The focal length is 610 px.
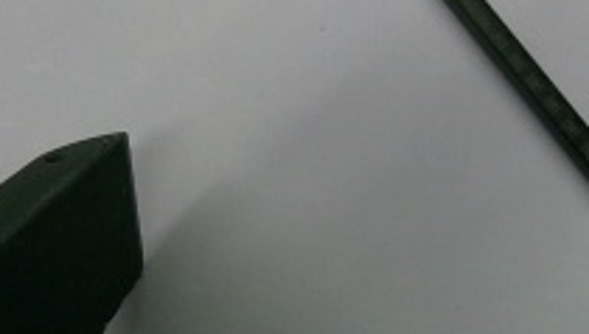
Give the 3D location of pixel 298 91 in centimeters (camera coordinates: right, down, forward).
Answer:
(0.1, -1.4, 11.1)

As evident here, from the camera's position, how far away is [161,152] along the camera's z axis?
111 millimetres

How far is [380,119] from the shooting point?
107 mm

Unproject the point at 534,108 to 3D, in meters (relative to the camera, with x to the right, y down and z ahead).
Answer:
(0.043, -0.010, 0.103)

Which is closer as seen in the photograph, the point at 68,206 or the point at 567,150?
the point at 68,206

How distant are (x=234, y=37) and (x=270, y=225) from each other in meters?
0.037

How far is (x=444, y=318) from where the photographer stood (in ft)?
0.315

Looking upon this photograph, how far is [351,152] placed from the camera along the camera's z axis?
0.106m

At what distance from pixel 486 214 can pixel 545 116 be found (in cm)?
2.1

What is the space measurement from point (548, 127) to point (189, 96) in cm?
6.5

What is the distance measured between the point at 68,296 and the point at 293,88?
53 mm

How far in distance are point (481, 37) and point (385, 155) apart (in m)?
0.029

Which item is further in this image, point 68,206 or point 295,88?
point 295,88

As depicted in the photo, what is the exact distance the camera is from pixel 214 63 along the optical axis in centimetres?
11.5

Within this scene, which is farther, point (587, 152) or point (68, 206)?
point (587, 152)

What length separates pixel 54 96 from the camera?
11.8 cm

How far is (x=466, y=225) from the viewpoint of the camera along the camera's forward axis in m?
0.099

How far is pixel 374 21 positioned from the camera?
113mm

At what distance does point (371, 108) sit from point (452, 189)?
0.067ft

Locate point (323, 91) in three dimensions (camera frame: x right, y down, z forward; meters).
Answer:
(0.006, -0.014, 0.110)

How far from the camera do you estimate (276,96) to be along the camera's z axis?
111 mm
